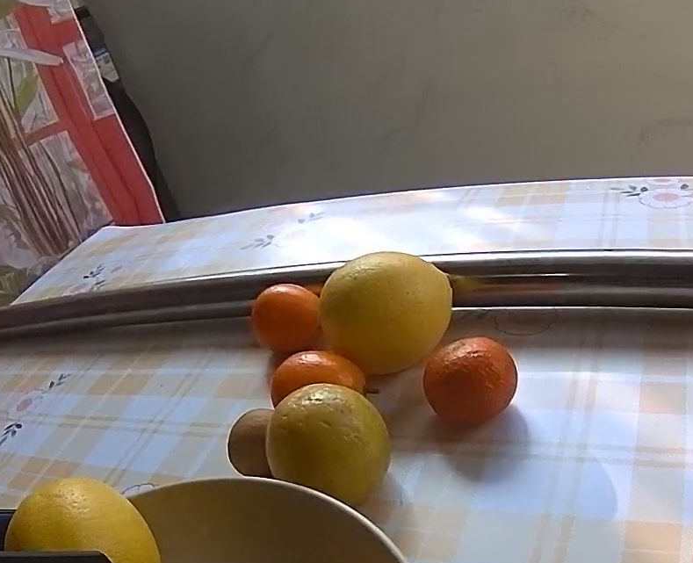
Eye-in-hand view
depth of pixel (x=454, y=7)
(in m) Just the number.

1.345

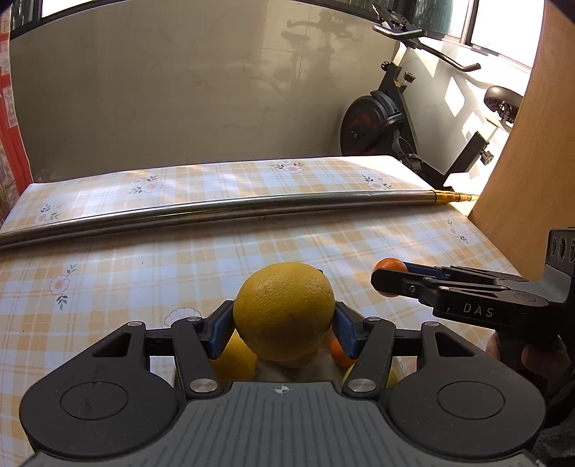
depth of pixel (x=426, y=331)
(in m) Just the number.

0.087

